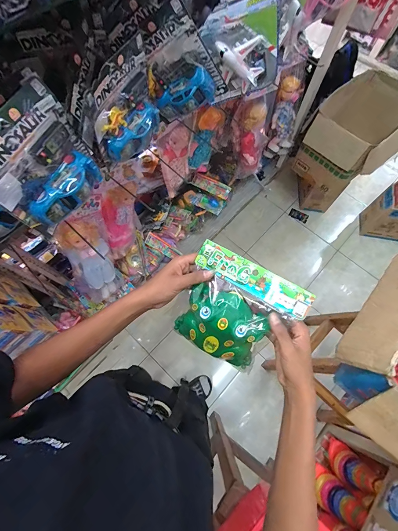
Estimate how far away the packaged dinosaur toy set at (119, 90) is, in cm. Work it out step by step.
Edge pixels: (118, 50), (136, 156)
Physical size ≈ 22.8 cm
Apparent size = √((136 - 118)² + (156 - 50)²) = 108 px
Focal length ≈ 260 px
Distance = focal length · physical size / apparent size = 260 · 22.8 / 108 = 54.9 cm
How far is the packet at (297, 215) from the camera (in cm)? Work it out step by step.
Edge pixels: (289, 211), (307, 220)
Physical size ≈ 12.2 cm
Apparent size = √((307 - 289)² + (220 - 211)²) = 20 px
Distance = focal length · physical size / apparent size = 260 · 12.2 / 20 = 158.6 cm
